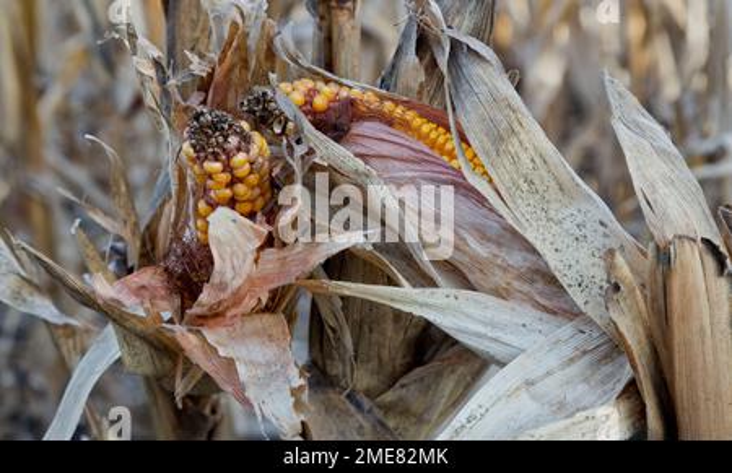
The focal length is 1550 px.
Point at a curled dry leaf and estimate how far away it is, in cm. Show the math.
Position in the image: (535, 177)
Edge pixels: (438, 28), (614, 334)
Size in pixels = sqrt((614 - 438)^2 + (334 - 28)^2) = 353 px
Physical size: about 18.5 cm
Depth = focal length * physical size / size in pixels = 1550 * 18.5 / 353 = 81.2 cm
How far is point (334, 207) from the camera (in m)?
0.832
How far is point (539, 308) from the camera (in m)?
0.817
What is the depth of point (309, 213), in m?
0.823
